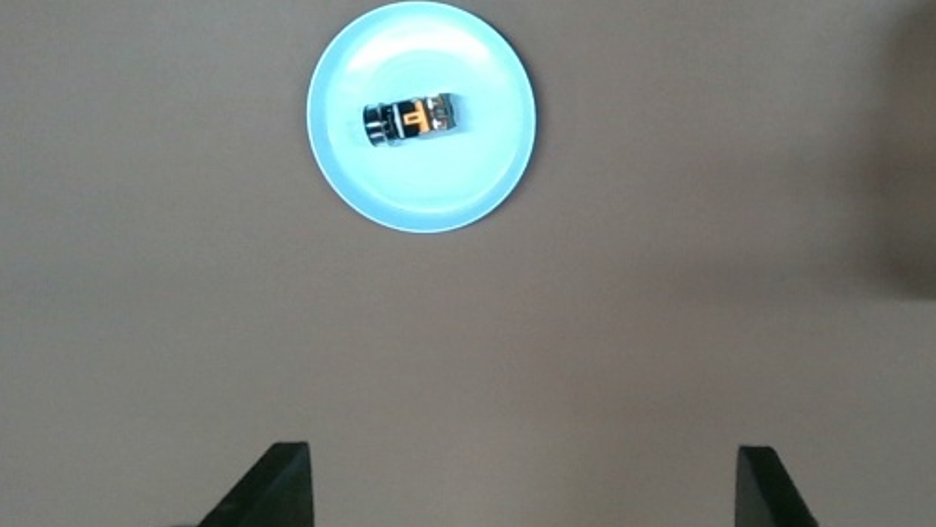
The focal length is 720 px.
The light blue plate seen at (x=408, y=51) appears at a camera distance of 580 millimeters.
The estimated width of the light blue plate seen at (x=408, y=51) is 184 millimeters.
